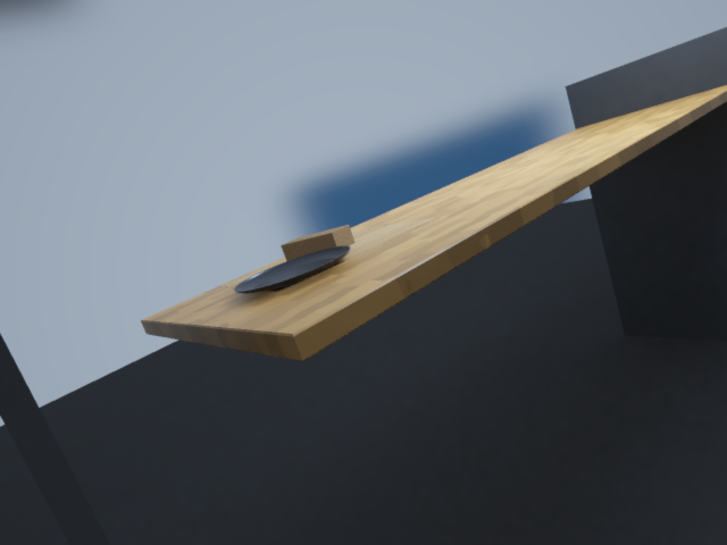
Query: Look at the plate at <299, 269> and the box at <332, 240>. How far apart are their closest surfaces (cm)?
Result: 3.1 cm
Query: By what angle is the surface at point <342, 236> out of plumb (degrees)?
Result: 1°
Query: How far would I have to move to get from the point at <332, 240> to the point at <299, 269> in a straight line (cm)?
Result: 10.4 cm
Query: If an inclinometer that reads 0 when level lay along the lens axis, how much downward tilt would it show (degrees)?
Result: 11°
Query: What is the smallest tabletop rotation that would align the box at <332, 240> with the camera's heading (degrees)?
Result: 49°
